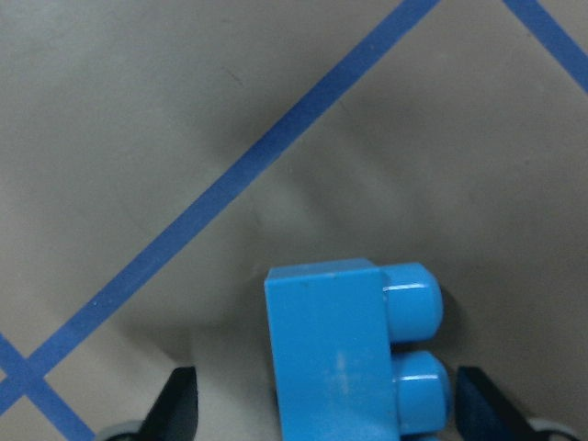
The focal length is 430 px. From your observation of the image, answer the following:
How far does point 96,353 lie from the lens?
0.532 feet

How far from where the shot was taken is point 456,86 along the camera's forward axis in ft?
0.53

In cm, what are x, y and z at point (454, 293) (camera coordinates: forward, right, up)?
(16.2, 6.0, -2.7)

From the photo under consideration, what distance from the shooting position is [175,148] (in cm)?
16.1

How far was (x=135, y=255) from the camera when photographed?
0.16m

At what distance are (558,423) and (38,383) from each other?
0.20 metres

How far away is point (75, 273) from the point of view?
162 mm

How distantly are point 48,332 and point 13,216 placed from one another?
0.05 meters

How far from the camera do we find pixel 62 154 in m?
0.16

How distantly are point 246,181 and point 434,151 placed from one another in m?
0.07

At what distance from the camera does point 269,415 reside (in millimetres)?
163

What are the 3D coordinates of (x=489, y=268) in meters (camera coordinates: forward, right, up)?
(0.162, 0.073, -0.018)

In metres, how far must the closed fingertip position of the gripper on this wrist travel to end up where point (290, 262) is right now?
0.04

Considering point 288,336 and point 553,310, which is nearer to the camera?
point 288,336

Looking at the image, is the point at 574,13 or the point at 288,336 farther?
the point at 574,13

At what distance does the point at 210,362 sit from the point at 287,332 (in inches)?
1.88

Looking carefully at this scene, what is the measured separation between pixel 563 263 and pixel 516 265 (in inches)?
0.70

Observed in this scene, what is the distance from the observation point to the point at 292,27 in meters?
0.16

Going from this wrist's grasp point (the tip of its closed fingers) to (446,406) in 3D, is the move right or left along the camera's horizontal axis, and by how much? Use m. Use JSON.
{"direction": "right", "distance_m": 0.035}

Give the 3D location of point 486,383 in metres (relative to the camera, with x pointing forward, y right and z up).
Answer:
(0.131, 0.058, -0.050)

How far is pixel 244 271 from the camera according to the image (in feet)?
0.53

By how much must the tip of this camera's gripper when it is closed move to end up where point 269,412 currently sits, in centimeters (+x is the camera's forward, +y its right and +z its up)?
(0.3, -2.3, -1.5)

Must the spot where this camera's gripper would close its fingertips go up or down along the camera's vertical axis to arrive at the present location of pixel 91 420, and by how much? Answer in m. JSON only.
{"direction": "down", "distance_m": 0.018}

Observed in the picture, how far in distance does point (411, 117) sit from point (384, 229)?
0.04 meters

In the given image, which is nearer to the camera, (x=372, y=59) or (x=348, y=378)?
(x=348, y=378)
